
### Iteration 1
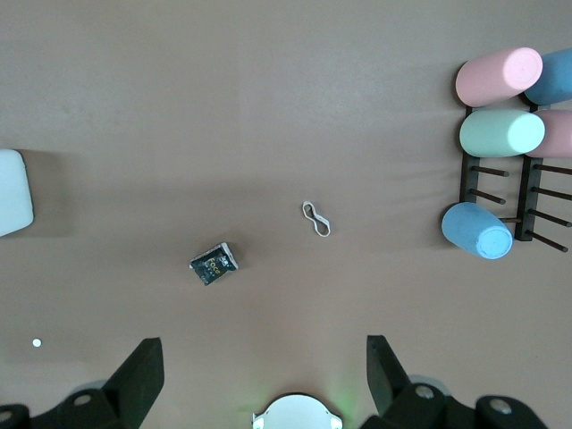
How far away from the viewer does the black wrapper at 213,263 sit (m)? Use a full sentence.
From the lens, the black wrapper at 213,263 is about 0.625 metres away.
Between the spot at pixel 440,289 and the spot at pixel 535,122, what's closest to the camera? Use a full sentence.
In the comparison between the spot at pixel 440,289 and the spot at pixel 535,122, the closer to the camera is the spot at pixel 535,122.

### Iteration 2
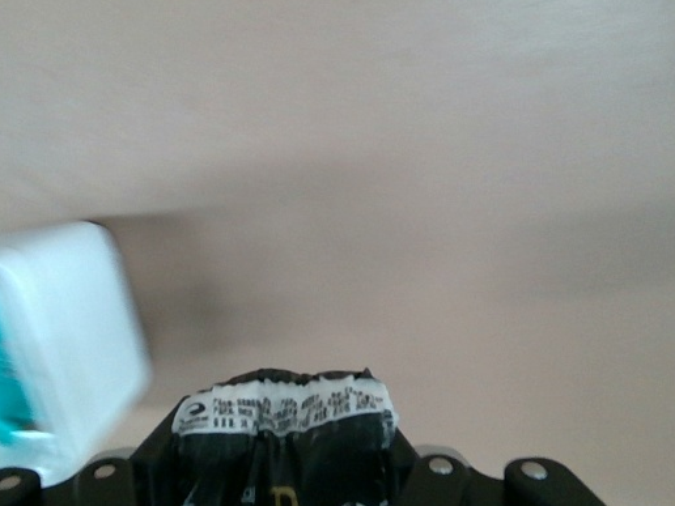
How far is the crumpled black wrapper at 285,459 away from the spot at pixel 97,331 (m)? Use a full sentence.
The direct distance between the crumpled black wrapper at 285,459 and the spot at pixel 97,331 works out to 0.264 metres.
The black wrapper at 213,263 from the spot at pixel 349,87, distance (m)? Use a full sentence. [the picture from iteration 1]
Between the black wrapper at 213,263 and the spot at pixel 349,87, the distance is 0.384 metres.
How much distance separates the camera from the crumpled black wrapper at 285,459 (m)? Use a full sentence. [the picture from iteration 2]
The camera's distance to the crumpled black wrapper at 285,459 comes out to 0.124 metres.

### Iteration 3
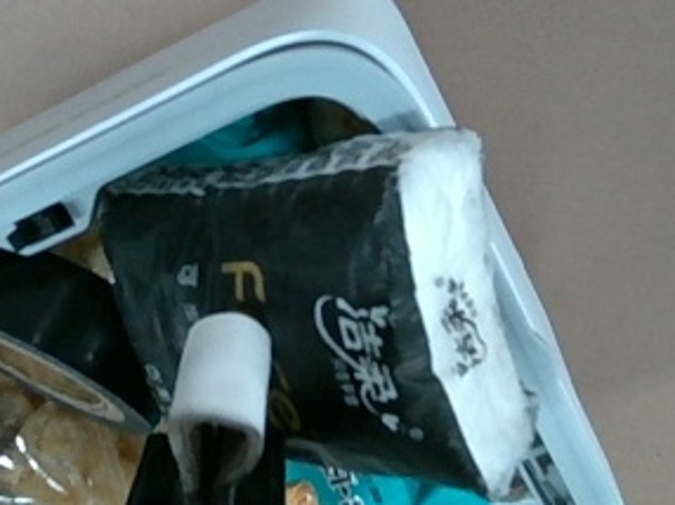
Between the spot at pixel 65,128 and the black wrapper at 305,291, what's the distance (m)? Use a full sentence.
The black wrapper at 305,291 lies at a distance from the spot at pixel 65,128 of about 0.061 metres.
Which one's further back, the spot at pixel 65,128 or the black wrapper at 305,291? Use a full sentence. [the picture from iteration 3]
Seen from the camera, of the spot at pixel 65,128 and the black wrapper at 305,291 the further one is the spot at pixel 65,128.
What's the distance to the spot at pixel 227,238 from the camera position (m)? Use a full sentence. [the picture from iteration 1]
From where the picture was taken, the spot at pixel 227,238 is about 0.641 metres away.
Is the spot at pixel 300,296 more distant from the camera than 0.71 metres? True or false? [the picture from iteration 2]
False.
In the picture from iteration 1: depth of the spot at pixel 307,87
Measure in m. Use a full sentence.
Relative to the camera, the spot at pixel 307,87 sits at a depth of 0.570 metres.
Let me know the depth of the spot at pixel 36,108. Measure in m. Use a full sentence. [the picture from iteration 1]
The distance from the camera to the spot at pixel 36,108 is 0.593 metres.
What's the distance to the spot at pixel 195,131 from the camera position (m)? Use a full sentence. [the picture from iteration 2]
The spot at pixel 195,131 is at a depth of 0.344 metres.
